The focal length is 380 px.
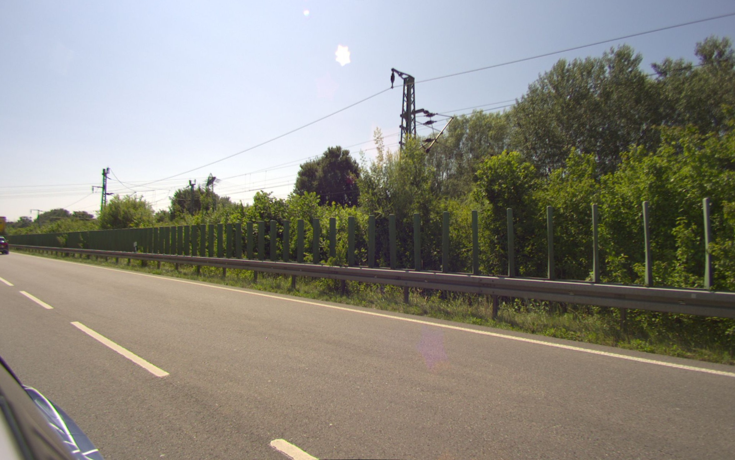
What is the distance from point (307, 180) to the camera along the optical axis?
58.3 m

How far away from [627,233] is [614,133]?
33.8 m

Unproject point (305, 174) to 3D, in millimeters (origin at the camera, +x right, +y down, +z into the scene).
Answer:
(-8590, -7972, 58295)

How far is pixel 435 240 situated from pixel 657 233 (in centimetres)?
501

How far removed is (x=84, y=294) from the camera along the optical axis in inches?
393

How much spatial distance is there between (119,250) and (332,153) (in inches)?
1523

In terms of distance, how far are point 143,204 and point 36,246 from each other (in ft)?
52.1

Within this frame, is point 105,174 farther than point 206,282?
Yes

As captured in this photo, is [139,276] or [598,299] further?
[139,276]

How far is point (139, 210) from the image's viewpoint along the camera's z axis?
99.9 ft

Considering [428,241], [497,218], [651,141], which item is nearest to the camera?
[497,218]

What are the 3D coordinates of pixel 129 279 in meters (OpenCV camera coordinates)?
(-8.19, 1.73, 13.43)

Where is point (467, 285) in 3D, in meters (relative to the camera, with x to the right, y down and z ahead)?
(1.94, 1.01, 7.03)

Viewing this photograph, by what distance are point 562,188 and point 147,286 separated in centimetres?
1174

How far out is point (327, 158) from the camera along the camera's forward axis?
5667 cm

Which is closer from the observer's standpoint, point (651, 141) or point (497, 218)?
point (497, 218)

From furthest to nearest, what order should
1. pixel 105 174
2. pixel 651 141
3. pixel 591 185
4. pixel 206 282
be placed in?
pixel 105 174, pixel 651 141, pixel 206 282, pixel 591 185

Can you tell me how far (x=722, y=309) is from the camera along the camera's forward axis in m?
4.73

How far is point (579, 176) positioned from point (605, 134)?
95.2 ft

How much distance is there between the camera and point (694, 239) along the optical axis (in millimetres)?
6620

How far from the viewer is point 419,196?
1202cm

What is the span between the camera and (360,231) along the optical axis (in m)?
12.9

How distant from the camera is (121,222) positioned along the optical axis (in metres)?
29.9
